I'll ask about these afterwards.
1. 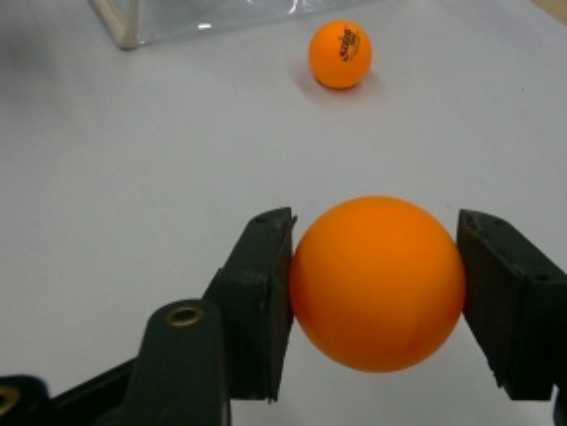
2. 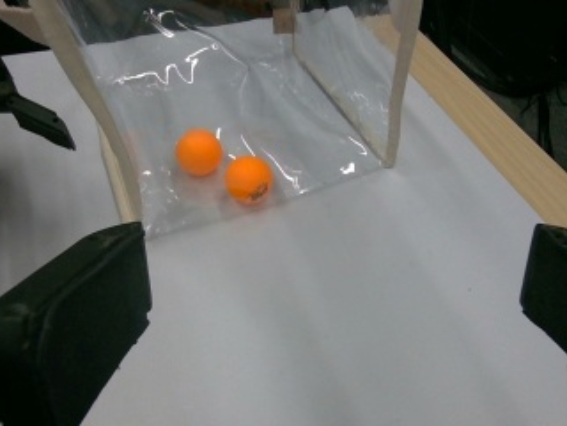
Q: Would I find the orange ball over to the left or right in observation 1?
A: Right
